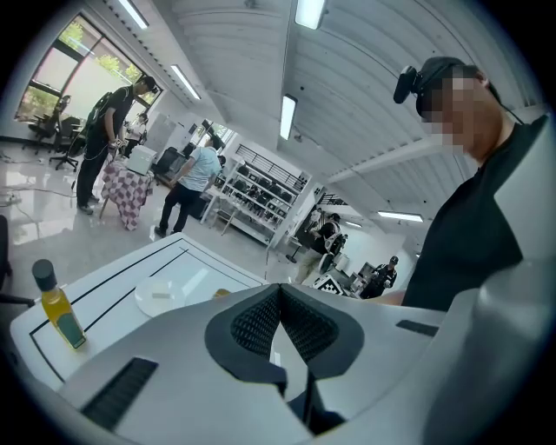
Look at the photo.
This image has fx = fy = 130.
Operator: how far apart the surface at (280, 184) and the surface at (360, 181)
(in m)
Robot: 2.27
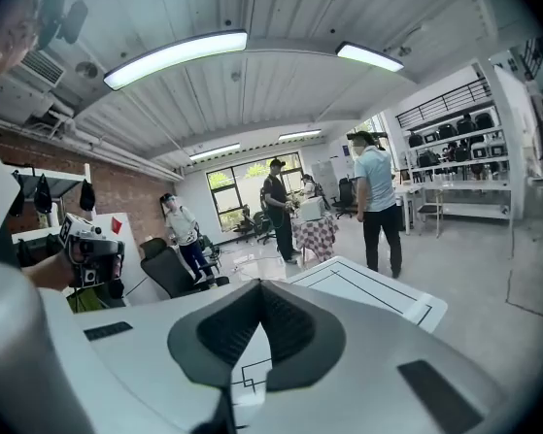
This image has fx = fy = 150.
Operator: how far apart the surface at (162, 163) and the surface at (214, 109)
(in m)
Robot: 2.26
